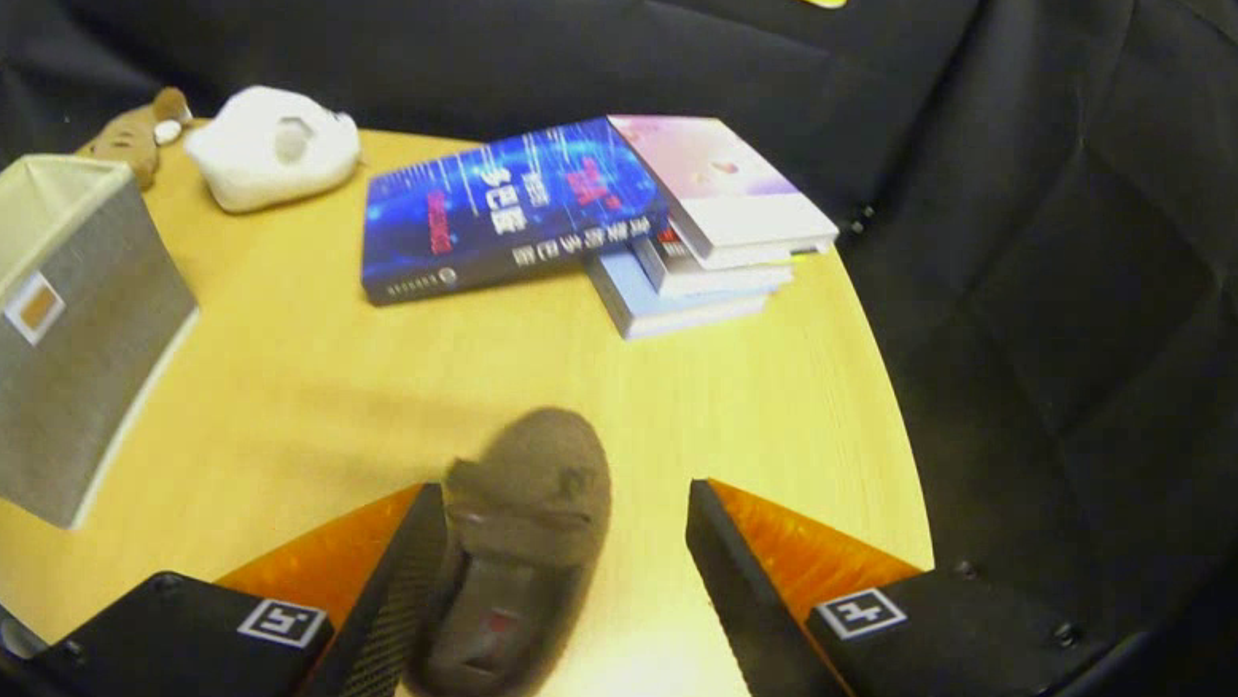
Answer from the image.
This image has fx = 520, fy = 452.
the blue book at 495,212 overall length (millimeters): 262
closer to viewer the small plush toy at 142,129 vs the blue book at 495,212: blue book
